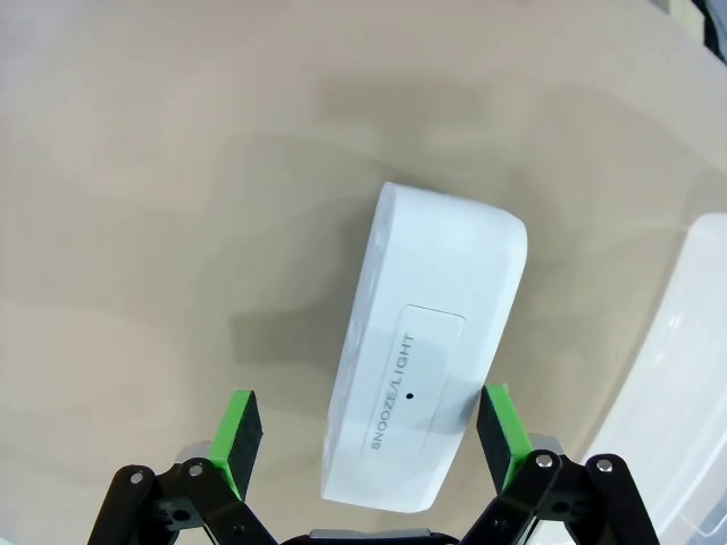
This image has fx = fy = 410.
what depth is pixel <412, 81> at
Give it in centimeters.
approx. 17.5 centimetres
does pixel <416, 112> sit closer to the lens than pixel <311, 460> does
yes
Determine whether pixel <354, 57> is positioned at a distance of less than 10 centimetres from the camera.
no
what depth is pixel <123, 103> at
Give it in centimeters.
approx. 16.5 centimetres
